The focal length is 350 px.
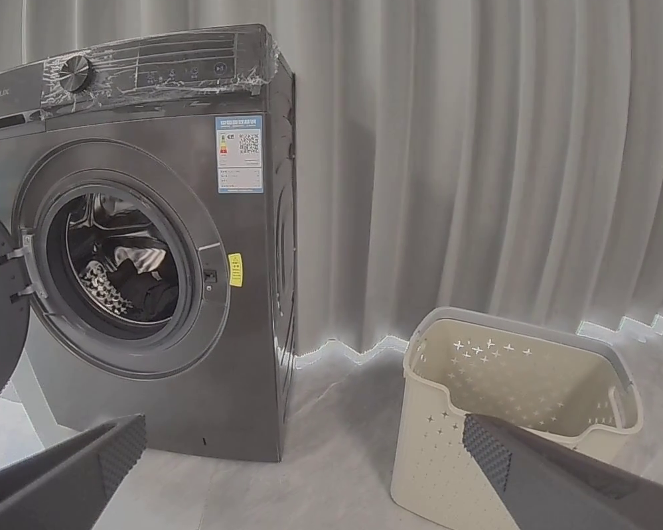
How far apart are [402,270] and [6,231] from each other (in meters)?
1.016

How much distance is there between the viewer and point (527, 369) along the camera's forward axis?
2.097 feet

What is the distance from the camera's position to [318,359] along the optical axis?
1090 mm

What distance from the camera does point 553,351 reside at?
0.600 m

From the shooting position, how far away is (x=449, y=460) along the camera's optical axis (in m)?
0.513

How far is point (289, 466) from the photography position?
0.706 metres

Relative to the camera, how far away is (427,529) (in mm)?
566

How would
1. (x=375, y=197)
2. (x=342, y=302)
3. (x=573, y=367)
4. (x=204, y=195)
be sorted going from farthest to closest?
(x=342, y=302) → (x=375, y=197) → (x=573, y=367) → (x=204, y=195)

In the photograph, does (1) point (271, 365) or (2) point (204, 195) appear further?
(1) point (271, 365)

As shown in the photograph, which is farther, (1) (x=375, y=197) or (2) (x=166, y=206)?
(1) (x=375, y=197)

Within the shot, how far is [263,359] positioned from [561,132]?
1.031m

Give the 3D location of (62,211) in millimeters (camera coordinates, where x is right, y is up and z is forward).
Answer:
(-472, 90, 496)

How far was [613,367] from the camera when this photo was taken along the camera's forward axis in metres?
0.522

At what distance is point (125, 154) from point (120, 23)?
0.634 meters

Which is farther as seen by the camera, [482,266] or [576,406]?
[482,266]

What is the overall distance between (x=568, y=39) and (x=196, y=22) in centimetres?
106.4

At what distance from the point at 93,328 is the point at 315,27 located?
86.4 centimetres

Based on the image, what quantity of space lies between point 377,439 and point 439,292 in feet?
1.539

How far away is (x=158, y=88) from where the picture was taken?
408 mm

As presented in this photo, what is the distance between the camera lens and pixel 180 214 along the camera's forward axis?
1.627 feet

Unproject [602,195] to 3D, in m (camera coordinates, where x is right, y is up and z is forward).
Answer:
(0.896, 0.215, 0.957)

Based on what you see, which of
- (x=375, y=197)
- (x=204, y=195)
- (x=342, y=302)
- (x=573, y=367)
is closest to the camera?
(x=204, y=195)

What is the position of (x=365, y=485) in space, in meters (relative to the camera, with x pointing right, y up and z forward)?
(0.078, -0.470, 0.668)
